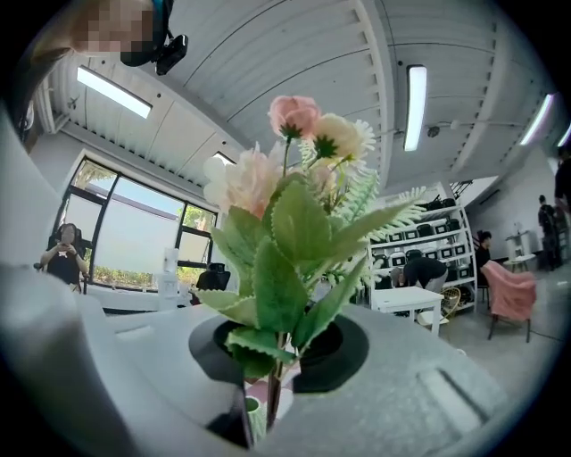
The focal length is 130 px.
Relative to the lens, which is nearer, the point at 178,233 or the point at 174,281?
the point at 174,281

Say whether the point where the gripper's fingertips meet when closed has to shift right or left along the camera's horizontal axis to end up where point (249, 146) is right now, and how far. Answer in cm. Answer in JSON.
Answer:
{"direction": "left", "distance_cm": 48.8}

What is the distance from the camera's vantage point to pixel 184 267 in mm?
2707

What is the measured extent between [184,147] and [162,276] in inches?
89.32

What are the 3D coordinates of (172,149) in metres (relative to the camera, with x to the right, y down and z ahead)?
(-1.914, -1.324, 1.777)

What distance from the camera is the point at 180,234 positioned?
2731 mm

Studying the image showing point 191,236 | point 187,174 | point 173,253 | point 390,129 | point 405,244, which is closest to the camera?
point 390,129

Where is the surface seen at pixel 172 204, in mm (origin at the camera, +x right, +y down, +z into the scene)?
(-2582, -481, 2642)

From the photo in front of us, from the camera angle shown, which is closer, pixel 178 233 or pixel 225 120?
pixel 225 120

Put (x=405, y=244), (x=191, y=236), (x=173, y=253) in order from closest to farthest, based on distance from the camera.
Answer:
(x=405, y=244) → (x=173, y=253) → (x=191, y=236)

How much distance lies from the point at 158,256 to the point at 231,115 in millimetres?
2984

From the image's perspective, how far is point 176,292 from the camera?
6.413 ft

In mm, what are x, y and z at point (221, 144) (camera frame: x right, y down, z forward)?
(-961, -1287, 1844)

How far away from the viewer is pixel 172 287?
6.311 ft

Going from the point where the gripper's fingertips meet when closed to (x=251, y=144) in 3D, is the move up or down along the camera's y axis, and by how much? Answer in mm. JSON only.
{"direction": "up", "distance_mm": 1304}

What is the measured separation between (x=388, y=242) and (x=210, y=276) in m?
3.044

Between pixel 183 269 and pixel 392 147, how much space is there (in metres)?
4.818

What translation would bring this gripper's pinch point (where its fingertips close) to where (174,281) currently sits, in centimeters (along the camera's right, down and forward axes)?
(-197.8, 98.5, 187.4)

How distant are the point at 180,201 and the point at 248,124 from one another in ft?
8.228

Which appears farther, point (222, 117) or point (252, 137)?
point (252, 137)

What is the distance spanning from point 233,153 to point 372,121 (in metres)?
2.179

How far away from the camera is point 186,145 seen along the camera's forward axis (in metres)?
1.758

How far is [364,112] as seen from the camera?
4.146 feet

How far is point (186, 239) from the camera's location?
2862mm

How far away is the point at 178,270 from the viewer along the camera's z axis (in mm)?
2588

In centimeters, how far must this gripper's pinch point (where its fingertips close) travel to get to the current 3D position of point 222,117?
214.0

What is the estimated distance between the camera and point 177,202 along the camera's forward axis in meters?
2.737
